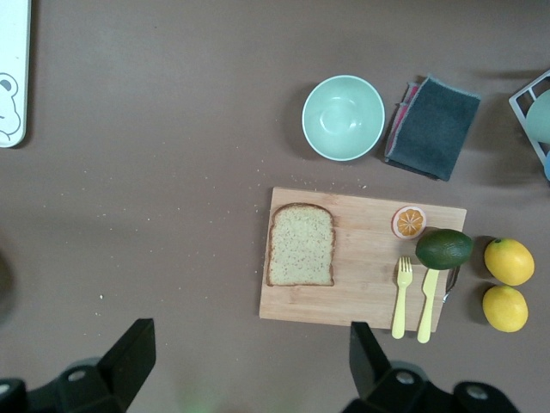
What would you say the width of the orange slice is? [m] A rough figure will do. 0.06
narrower than 0.2 metres, the bread? Yes or no? yes
Give me the range from the camera to the bread. [m] A rough figure will do. 0.55
